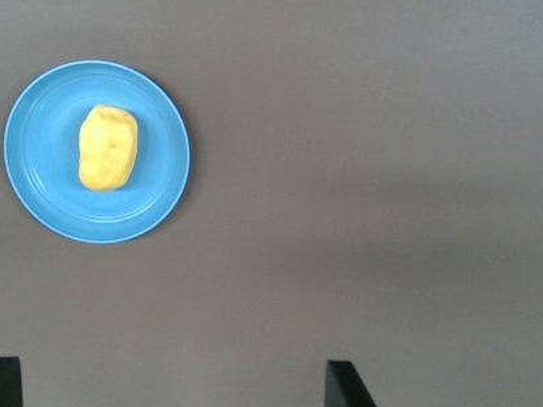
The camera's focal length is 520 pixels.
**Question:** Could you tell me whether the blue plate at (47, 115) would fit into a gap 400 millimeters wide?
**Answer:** Yep

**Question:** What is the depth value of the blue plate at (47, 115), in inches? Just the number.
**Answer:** 22.1

